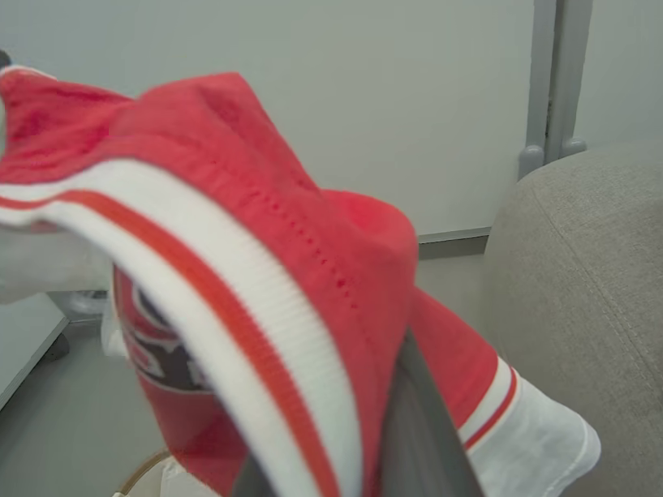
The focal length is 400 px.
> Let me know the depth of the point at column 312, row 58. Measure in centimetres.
approximately 58.4 cm
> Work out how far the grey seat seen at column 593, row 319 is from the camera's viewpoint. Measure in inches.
approximately 10.2 in
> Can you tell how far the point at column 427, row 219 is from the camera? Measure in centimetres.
approximately 73.0 cm
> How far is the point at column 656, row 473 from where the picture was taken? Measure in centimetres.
approximately 19.0 cm
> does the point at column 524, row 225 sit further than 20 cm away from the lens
yes
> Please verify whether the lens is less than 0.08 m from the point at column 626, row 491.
no
